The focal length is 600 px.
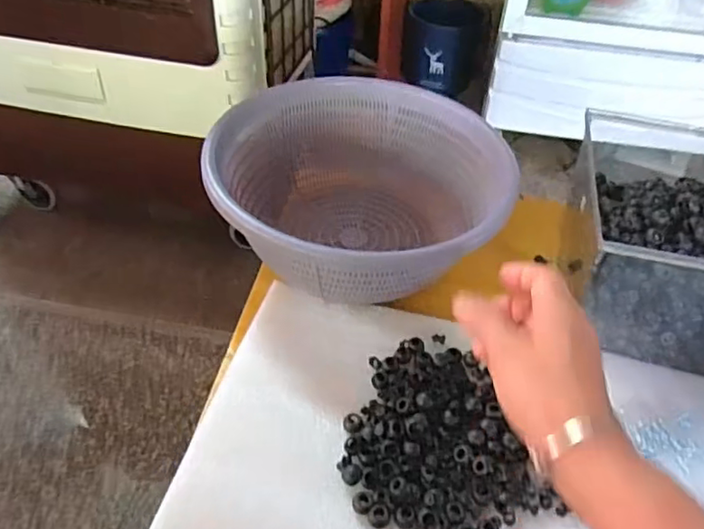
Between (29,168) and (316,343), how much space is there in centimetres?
110.8

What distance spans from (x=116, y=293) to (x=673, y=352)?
104.6 cm

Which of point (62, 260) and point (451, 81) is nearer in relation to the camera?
point (62, 260)

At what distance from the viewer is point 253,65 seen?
3.326ft

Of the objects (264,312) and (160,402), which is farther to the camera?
(160,402)

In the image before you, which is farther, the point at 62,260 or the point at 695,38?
the point at 695,38

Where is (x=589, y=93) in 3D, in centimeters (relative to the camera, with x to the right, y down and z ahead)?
(59.7, -42.8, 151.9)

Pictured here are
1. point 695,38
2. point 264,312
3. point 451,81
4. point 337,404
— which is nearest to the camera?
point 337,404

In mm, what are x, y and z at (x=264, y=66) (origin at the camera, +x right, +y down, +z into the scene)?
(-150, -340, 1040)

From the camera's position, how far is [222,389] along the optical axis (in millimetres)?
477

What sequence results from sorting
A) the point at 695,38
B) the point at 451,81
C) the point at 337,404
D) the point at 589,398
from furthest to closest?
the point at 451,81 > the point at 695,38 > the point at 337,404 > the point at 589,398

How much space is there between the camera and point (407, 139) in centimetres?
69.3

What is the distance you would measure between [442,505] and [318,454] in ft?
0.32

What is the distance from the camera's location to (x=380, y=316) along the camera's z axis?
1.834 ft

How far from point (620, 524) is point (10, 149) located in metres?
1.40

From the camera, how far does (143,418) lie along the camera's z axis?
3.412ft

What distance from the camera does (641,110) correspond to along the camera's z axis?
1.52 metres

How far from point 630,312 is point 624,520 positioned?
262 millimetres

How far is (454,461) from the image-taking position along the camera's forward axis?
45.1cm

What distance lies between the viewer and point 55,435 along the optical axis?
1013 millimetres

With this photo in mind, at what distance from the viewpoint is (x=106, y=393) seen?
1.08 metres

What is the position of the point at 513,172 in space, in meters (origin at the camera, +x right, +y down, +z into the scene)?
(0.152, -0.086, 0.568)

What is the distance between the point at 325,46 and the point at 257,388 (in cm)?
117.2
